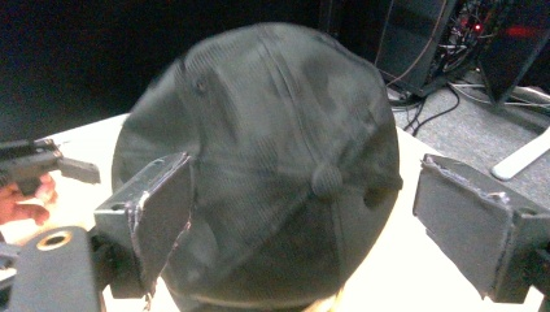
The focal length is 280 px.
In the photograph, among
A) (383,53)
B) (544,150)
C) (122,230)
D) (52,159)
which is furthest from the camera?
(383,53)

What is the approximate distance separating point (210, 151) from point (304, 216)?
0.179 feet

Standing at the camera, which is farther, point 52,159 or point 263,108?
point 52,159

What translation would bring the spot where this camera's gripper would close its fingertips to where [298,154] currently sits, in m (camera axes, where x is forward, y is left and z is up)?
(0.016, -0.002, 0.007)

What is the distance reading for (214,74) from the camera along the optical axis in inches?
5.35

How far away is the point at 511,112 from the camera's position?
1553 millimetres

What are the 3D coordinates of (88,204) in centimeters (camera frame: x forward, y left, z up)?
(38.1, 25.3, -6.7)

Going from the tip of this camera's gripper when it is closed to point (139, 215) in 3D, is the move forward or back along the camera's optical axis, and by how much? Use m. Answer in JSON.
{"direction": "back", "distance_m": 0.048}

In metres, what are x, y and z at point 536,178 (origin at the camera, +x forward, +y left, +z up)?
(1.194, -1.116, -0.098)

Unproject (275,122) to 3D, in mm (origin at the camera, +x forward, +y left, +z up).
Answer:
(129, -1, 15)

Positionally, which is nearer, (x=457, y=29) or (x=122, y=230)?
(x=122, y=230)

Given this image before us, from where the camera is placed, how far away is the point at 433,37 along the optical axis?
1.329 m

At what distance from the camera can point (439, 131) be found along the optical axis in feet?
4.746

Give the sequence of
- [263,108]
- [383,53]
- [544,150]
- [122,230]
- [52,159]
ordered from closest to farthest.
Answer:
[122,230] → [263,108] → [52,159] → [544,150] → [383,53]

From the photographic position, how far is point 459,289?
30.1 centimetres

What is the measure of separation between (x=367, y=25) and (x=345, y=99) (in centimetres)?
165.6

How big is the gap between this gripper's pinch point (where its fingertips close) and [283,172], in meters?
0.015

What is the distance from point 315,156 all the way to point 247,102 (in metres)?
0.041

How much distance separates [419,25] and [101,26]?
1352mm

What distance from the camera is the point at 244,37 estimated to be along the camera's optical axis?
0.141 meters

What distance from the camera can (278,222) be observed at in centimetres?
12.9

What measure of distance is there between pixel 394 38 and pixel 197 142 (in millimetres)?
1638

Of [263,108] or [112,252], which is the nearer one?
[112,252]

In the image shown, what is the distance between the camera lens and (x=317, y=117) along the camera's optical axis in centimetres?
13.6

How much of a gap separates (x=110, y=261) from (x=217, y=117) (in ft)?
0.275

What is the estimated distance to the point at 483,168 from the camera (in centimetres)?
125.5

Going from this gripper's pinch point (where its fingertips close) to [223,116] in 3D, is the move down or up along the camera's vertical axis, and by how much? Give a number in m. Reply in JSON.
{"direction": "up", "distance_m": 0.025}
